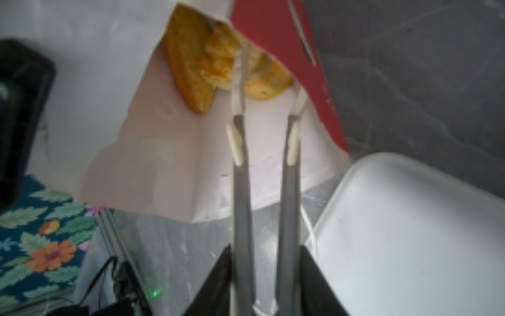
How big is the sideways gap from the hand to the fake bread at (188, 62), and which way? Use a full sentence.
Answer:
The off-center distance of the fake bread at (188, 62) from the gripper centerline is 4.1 inches to the left.
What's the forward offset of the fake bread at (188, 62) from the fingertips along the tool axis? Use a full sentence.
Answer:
Counting only the direction the gripper points, the fake bread at (188, 62) is ahead of the jaw tips by 8.6 inches.
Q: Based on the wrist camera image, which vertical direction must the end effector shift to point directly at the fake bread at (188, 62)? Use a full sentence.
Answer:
In the wrist camera frame, the gripper points at the fake bread at (188, 62) by going up.
